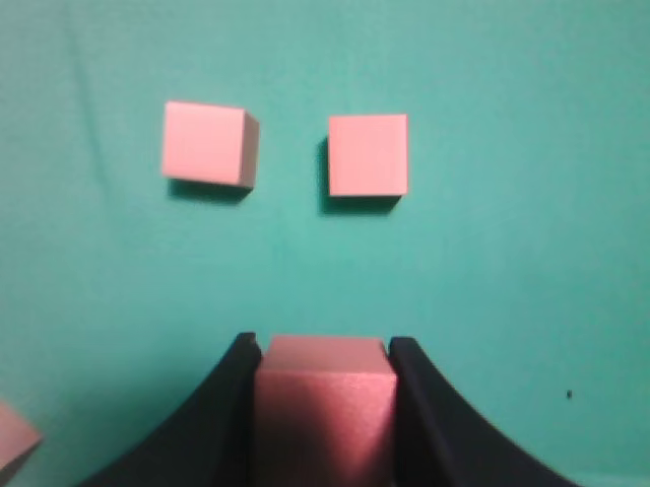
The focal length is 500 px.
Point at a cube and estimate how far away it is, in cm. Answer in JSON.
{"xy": [210, 141], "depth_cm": 18.5}
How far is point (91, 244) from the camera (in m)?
0.22
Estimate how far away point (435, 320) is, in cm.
22.2
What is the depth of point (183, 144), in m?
0.19
